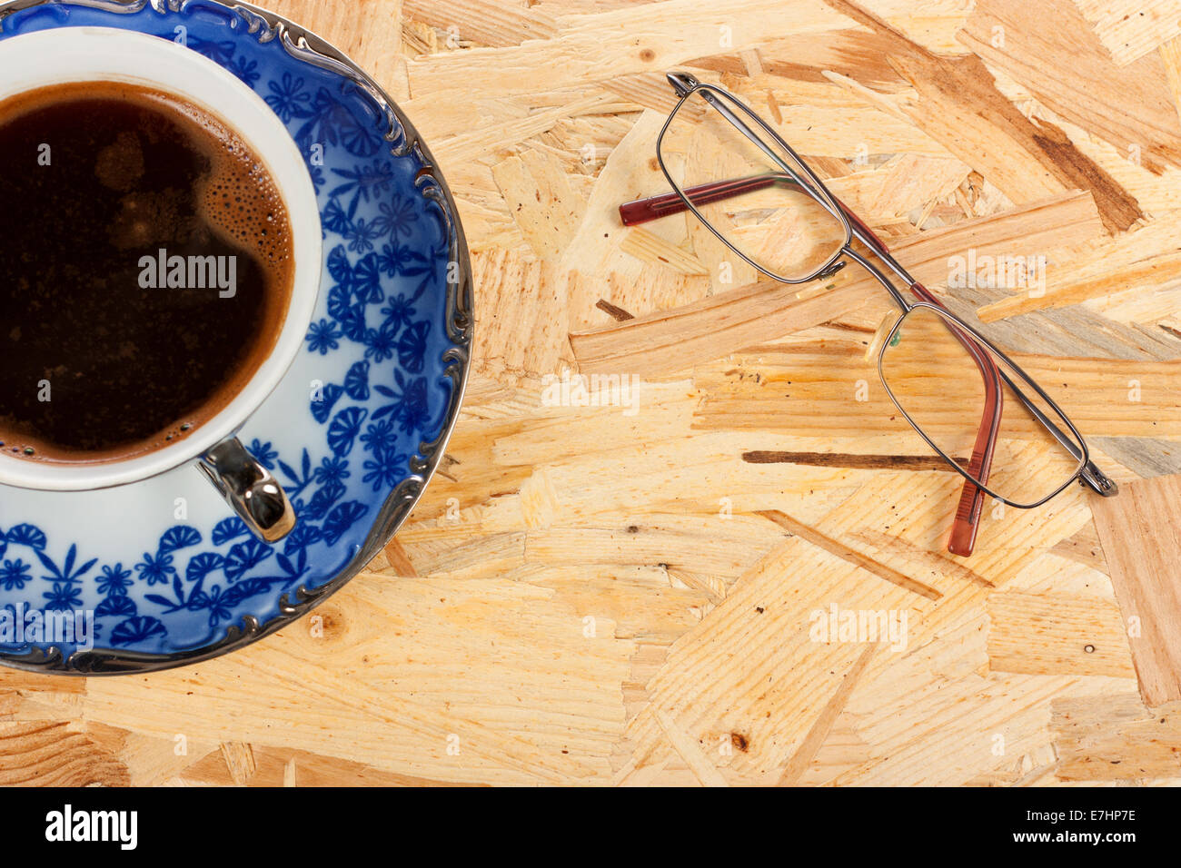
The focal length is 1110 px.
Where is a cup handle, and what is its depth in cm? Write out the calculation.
Position in the image: (249, 490)
Endpoints: (213, 448), (286, 535)
Apparent size = √((286 − 213)² + (535 − 448)²) = 114 px
Physical size ≈ 2.0 cm
Distance = focal length × physical size / apparent size = 1110 × 2.0 / 114 = 19.5 cm
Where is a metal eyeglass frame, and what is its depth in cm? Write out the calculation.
Position in the image: (906, 306)
Endpoints: (669, 79), (1111, 494)
Apparent size = √((1111 − 669)² + (494 − 79)²) = 606 px
Physical size ≈ 13.8 cm
Distance = focal length × physical size / apparent size = 1110 × 13.8 / 606 = 25.3 cm
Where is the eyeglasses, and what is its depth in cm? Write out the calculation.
Position in the image: (924, 330)
Endpoints: (669, 79), (1111, 494)
Apparent size = √((1111 − 669)² + (494 − 79)²) = 606 px
Physical size ≈ 13.9 cm
Distance = focal length × physical size / apparent size = 1110 × 13.9 / 606 = 25.5 cm
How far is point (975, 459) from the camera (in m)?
0.254
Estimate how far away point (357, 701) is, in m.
0.251
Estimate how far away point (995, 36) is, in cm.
25.6
